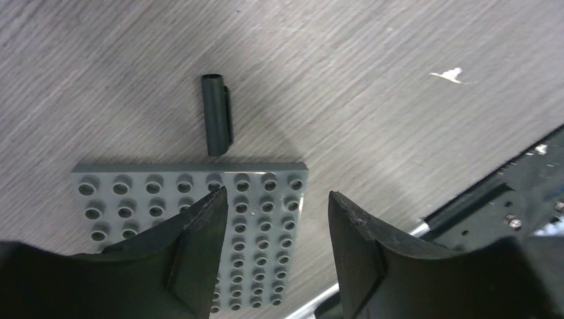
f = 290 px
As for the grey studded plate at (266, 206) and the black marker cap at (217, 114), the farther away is the grey studded plate.
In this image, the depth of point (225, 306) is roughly 23 centimetres.
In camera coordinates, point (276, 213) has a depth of 19 centimetres.
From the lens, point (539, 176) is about 24 centimetres away.
